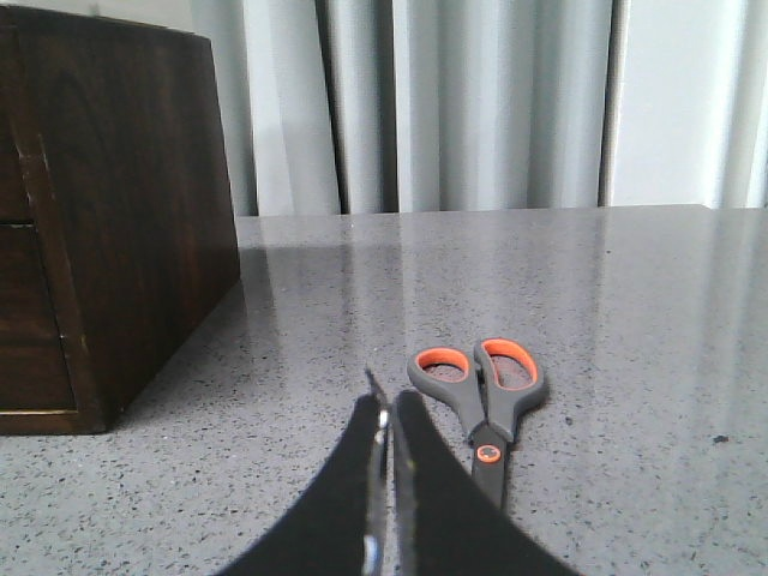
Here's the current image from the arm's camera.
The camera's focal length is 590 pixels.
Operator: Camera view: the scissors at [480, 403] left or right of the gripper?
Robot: right
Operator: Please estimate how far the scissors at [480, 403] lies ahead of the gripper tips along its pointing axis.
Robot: approximately 16.0 cm
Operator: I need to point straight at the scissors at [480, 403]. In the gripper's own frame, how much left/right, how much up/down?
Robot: 4.9 cm to the right / 9.7 cm down
